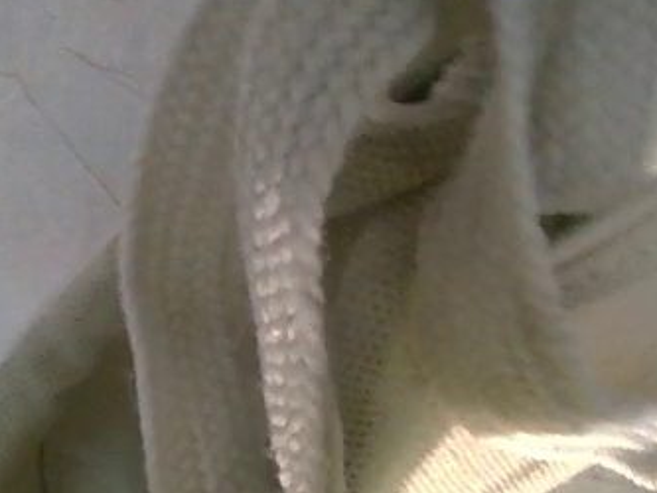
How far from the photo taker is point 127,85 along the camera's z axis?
0.19 m

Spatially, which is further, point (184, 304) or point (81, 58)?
point (81, 58)

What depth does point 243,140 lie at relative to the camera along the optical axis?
0.06 m

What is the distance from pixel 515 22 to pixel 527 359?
0.100ft

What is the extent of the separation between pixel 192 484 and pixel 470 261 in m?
0.03

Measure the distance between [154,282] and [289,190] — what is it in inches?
0.62

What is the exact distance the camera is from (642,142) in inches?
2.65

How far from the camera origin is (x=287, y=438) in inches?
2.75

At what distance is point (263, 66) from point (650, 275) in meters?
0.05

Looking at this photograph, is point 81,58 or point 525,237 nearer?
point 525,237

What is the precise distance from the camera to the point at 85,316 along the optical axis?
0.344 ft

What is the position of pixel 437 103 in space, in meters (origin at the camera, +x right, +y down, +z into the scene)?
(0.010, -0.013, 0.073)

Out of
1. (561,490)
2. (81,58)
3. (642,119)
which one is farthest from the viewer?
(81,58)

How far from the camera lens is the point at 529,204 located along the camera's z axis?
69mm

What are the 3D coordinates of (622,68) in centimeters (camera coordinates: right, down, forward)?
(2.4, -1.4, 6.6)

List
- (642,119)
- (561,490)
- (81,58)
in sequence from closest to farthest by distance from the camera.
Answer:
(642,119), (561,490), (81,58)

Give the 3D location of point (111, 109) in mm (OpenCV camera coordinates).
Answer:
(-53, -33, 188)

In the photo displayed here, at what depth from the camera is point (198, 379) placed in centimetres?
7.1

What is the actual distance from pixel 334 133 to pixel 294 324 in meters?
0.02

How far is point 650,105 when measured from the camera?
2.62 inches

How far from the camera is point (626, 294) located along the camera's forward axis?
0.08 m

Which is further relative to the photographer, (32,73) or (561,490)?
(32,73)

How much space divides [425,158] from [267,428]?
0.101 feet
